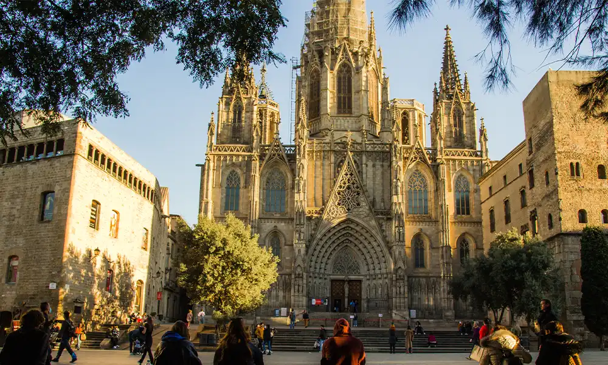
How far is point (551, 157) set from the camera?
31.6m

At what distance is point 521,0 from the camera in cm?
877

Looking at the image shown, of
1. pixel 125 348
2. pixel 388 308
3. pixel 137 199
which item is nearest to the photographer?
pixel 125 348

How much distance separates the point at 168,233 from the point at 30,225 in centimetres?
2361

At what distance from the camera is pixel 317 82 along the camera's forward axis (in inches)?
2146

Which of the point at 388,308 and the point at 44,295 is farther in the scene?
the point at 388,308

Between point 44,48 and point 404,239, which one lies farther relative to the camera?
point 404,239

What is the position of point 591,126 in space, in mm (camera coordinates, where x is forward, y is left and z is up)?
(31547, -15758, 3045)

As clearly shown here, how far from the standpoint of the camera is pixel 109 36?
12.1 m

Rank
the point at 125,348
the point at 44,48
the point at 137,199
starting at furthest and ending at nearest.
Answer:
1. the point at 137,199
2. the point at 125,348
3. the point at 44,48

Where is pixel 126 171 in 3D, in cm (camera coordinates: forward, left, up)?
(3553, 1093, 66)

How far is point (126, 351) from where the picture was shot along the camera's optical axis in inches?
992

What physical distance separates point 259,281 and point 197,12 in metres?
24.7

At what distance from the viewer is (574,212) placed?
100 ft

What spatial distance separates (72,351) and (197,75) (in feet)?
32.7

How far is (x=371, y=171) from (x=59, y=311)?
27.7 metres

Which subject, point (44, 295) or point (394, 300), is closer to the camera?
point (44, 295)

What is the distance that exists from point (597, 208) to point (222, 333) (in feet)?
68.5

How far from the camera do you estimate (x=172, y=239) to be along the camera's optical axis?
54.3m

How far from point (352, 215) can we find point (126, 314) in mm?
18869

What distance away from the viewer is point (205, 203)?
151 feet

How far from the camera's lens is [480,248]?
46812mm

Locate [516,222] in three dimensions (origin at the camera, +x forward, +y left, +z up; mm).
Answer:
(37469, -13814, -2628)
